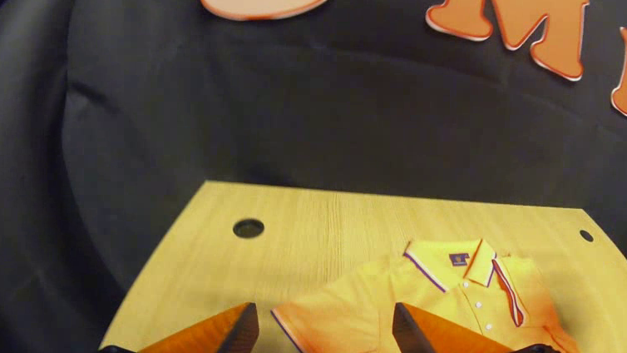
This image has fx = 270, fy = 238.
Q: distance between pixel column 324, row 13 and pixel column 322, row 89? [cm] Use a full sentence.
Between pixel column 324, row 13 and pixel column 322, row 89, the distance is 15.5 cm.

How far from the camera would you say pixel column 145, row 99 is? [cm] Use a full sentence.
The distance between the lens and pixel column 145, row 99 is 42.1 cm.

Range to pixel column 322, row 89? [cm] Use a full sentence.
The range from the camera to pixel column 322, row 89 is 44.5 cm.

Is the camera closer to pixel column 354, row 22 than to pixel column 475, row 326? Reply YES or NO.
NO

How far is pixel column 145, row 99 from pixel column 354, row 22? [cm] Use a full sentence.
Pixel column 145, row 99 and pixel column 354, row 22 are 40.8 cm apart.

